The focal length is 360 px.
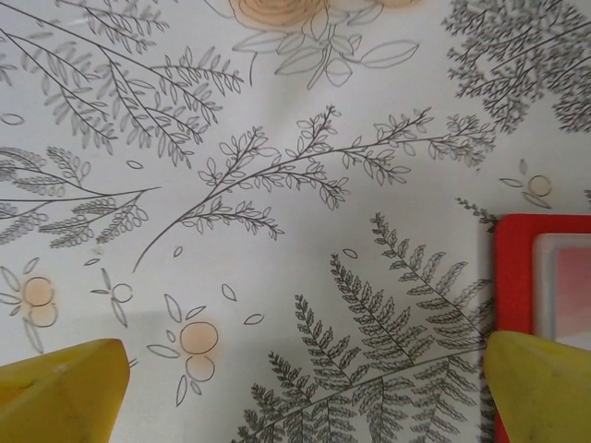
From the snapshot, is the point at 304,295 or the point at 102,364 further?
the point at 304,295

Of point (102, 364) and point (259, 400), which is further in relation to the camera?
point (259, 400)

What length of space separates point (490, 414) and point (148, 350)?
11.6cm

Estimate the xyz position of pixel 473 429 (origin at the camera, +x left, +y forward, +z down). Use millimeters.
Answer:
(-57, 117, 68)

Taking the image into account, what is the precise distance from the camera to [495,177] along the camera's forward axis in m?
0.12

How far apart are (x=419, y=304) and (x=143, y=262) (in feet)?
0.31

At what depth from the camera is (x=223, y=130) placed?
124 mm

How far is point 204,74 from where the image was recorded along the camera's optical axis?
125 mm

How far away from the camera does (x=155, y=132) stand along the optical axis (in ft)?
0.41

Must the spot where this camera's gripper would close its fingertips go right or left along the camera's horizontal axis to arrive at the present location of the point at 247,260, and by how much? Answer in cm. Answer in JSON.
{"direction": "left", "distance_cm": 1.9}

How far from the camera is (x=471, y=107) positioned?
0.12m

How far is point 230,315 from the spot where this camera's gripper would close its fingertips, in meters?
0.04

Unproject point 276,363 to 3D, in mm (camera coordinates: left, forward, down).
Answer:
(7, 120, 47)

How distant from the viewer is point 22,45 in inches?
5.02

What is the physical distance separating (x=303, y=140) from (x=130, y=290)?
0.256ft

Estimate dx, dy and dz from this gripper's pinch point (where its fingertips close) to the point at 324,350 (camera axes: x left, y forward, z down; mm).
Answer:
(-7, 26, 8)

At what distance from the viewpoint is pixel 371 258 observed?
0.12 metres

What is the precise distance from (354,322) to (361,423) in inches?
1.30

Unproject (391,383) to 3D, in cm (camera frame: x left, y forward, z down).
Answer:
(-3.1, 11.8, 5.3)

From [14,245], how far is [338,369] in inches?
4.69

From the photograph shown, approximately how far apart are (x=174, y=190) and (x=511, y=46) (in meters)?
0.13

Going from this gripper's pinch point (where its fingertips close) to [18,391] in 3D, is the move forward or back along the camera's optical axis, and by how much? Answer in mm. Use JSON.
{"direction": "back", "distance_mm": 22}

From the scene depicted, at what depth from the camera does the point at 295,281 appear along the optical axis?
0.12 meters

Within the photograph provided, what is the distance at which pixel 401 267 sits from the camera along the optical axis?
120 millimetres
